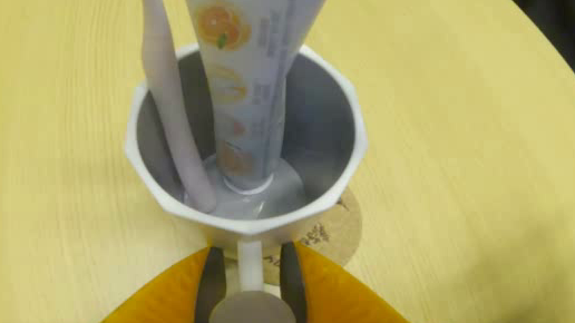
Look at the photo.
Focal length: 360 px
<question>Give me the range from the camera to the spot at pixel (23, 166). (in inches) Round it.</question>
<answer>approximately 8 inches</answer>
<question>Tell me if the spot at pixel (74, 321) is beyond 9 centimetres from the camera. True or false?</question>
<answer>true</answer>
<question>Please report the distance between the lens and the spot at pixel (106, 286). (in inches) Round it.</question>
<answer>approximately 8 inches</answer>
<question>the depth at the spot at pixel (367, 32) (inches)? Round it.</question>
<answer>approximately 14 inches</answer>
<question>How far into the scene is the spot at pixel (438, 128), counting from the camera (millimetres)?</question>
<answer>approximately 315 millimetres</answer>
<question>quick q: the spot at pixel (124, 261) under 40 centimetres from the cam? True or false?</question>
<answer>true</answer>
